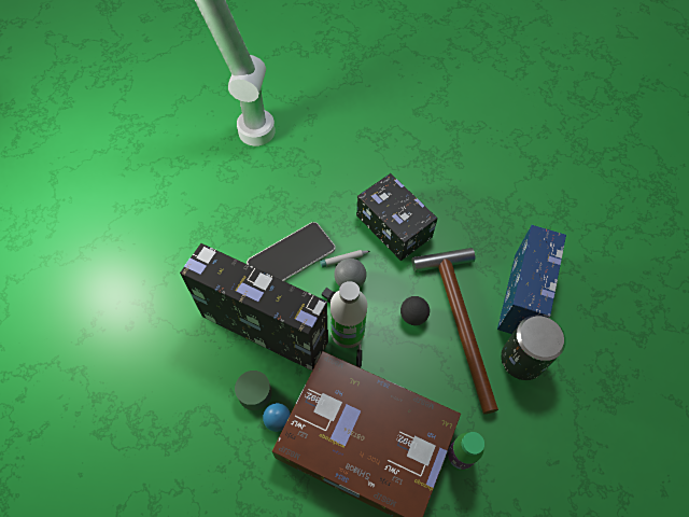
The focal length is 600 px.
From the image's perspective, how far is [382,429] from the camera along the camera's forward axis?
890mm

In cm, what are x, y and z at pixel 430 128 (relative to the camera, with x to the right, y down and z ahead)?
(17.8, -26.9, 123.8)

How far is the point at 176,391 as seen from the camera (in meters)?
0.971

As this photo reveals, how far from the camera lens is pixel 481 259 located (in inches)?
43.05

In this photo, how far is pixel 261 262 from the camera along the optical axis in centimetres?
107.6

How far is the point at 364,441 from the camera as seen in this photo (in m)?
0.882

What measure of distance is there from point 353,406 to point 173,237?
469mm

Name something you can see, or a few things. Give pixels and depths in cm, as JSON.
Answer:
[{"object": "marker", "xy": [342, 257], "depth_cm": 107.7}, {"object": "hammer", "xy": [461, 317], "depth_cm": 101.1}, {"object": "can", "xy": [533, 347], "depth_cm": 89.8}, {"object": "bottle", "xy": [348, 316], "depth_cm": 90.0}]

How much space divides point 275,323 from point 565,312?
51.9 cm

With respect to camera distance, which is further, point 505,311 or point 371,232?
point 371,232

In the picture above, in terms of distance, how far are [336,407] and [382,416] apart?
0.071 m

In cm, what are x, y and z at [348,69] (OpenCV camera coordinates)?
(0.8, -41.6, 131.5)

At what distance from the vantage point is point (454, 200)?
3.784 feet

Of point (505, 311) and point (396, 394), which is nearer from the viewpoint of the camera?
point (396, 394)

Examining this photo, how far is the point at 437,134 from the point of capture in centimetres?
123.1

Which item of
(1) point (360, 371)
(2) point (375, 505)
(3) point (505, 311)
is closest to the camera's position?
(2) point (375, 505)

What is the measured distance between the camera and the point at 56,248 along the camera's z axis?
1.095 metres

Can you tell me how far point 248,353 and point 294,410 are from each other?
0.150 metres
